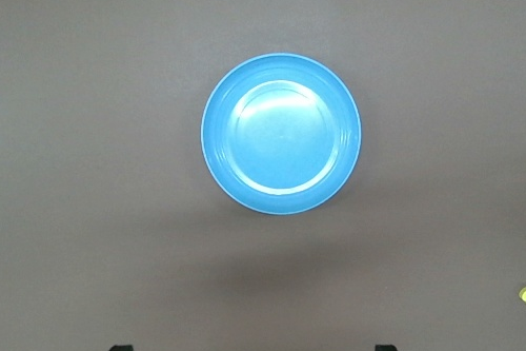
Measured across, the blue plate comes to 19.6 centimetres.
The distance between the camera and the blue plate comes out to 52.0 centimetres.
